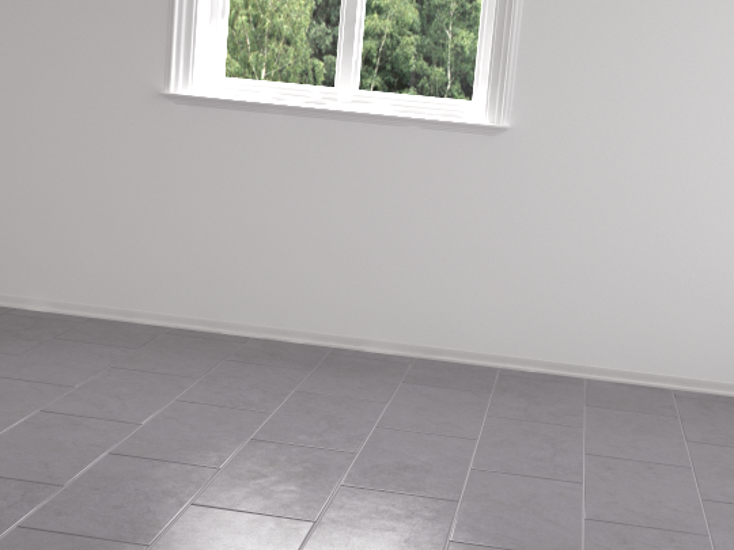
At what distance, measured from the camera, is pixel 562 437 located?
11.6 ft

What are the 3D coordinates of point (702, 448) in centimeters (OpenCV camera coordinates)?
(99, 52, 354)

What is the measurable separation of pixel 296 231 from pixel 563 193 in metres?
0.96

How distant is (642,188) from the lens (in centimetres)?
410

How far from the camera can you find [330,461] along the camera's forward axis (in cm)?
319

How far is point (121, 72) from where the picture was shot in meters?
4.37

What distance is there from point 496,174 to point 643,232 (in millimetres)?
546

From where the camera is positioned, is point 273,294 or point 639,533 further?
point 273,294

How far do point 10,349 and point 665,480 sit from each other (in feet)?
7.04

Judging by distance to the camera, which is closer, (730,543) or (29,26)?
(730,543)

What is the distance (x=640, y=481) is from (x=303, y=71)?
2.05 metres

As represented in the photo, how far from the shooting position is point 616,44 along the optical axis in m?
4.04

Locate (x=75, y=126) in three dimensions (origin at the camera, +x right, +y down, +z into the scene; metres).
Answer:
(-1.06, -0.54, 4.43)

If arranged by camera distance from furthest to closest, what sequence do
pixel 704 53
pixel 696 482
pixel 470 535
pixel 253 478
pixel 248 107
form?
1. pixel 248 107
2. pixel 704 53
3. pixel 696 482
4. pixel 253 478
5. pixel 470 535

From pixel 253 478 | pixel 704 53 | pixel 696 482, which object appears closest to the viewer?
pixel 253 478

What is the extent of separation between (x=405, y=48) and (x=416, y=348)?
1093 millimetres

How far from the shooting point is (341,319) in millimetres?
4375

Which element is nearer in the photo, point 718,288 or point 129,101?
point 718,288

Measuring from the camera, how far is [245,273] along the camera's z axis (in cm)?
441

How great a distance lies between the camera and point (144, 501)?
282 cm

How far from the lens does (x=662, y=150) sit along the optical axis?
407 centimetres

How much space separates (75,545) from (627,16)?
253 cm

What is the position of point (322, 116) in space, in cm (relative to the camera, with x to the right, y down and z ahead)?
(-15, -56, 425)
